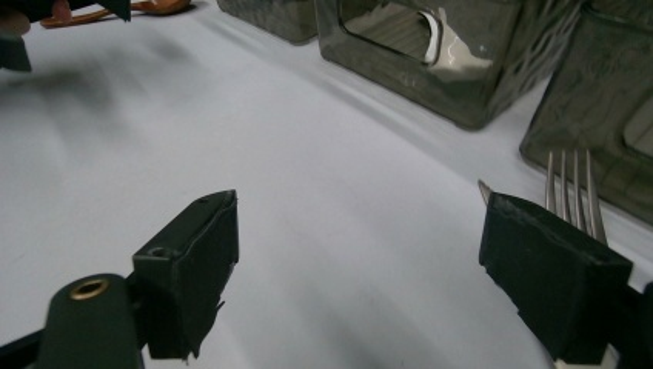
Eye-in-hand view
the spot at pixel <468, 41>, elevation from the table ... 5.3 cm
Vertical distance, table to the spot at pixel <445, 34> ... 5.3 cm
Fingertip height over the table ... 5.1 cm
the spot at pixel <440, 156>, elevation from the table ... 0.0 cm
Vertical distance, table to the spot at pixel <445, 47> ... 4.6 cm
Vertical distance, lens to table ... 14.0 cm
